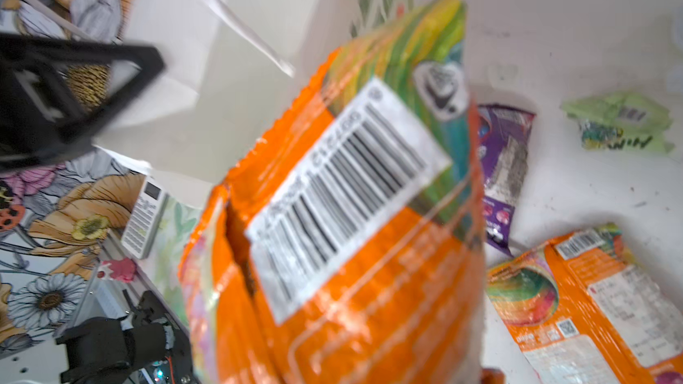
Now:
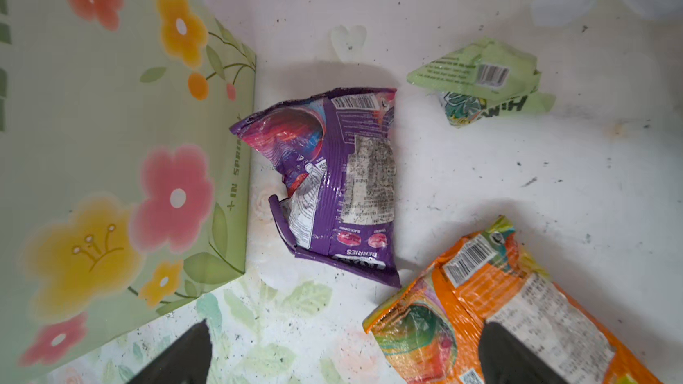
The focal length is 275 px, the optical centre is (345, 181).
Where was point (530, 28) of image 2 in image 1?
[662, 91]
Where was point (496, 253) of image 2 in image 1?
[604, 242]
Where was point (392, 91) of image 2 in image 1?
[533, 115]
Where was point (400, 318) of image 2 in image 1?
[510, 276]
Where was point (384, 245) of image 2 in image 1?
[506, 222]
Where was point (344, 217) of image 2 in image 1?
[487, 191]
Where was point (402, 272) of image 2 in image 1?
[512, 249]
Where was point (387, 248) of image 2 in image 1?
[507, 226]
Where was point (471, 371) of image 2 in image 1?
[567, 320]
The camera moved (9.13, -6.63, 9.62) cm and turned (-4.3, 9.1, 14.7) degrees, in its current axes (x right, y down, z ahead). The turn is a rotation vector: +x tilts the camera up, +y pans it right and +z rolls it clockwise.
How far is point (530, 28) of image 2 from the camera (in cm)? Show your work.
In image 1: (662, 91)
Lens distortion: small, but non-square pixels can throw off triangulation
Estimated depth ≈ 20.0 cm
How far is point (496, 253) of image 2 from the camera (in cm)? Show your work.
In image 1: (604, 242)
Lens distortion: small
With the camera's turn undone = (604, 242) rotated by (4.3, -9.1, -14.7) degrees = (534, 161)
Disparity in y = 161 - 253 = -92 px
Pixels from centre = 161 - 181 = -20 px
Depth = (focal length × move down - pixels from centre × move ahead) / disparity = (275 × (-6.63) - (-20) × 9.62) / (-92) = (-1823.25 - (-192.4)) / (-92) = -1630.85 / (-92) = 17.7 cm
